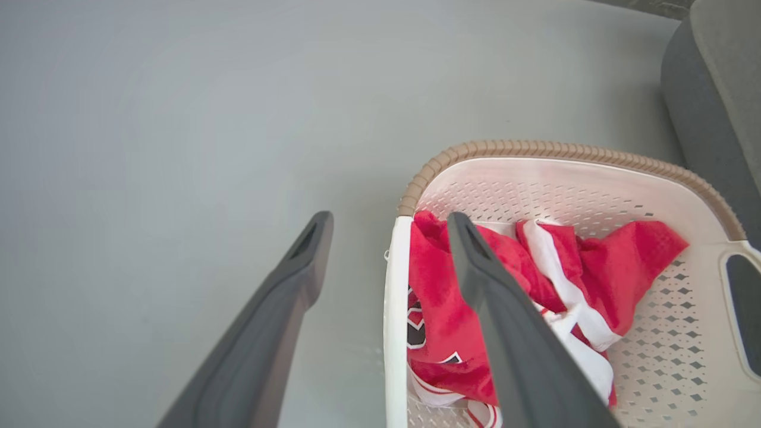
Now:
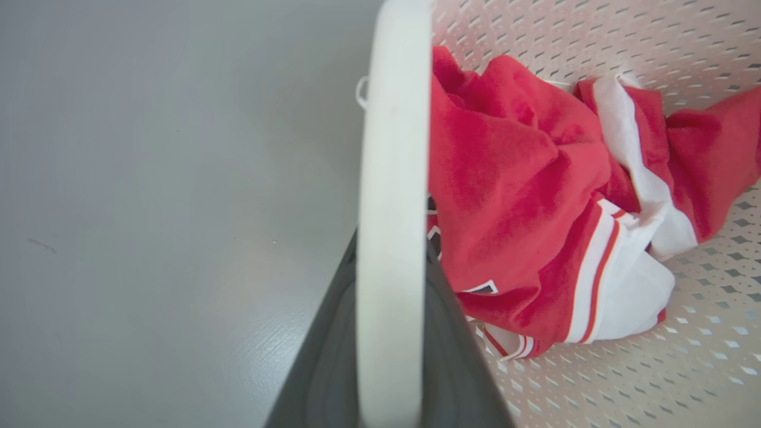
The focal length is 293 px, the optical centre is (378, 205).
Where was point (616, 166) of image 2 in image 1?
[543, 278]
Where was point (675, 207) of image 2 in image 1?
[590, 306]
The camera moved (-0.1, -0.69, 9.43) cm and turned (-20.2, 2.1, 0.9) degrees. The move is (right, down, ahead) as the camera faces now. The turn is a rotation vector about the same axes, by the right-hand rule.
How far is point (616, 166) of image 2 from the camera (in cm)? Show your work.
In image 1: (543, 278)
Lens distortion: small
With the camera's turn undone = (543, 278) rotated by (20.2, -2.1, -0.9) degrees = (526, 170)
Disparity in x = 526 − 616 = -90 px
Pixels from centre = 526 − 378 = 148 px
Depth = (focal length × move right − pixels from centre × move ahead) ÷ disparity = (293 × (-0.1) − 148 × 9.43) ÷ (-90) = (-29.3 − 1395.64) ÷ (-90) = -1424.94 ÷ (-90) = 15.8 cm
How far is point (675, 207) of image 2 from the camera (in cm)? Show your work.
In image 1: (590, 306)
Lens distortion: too large to triangulate
Estimated depth ≈ 15.5 cm
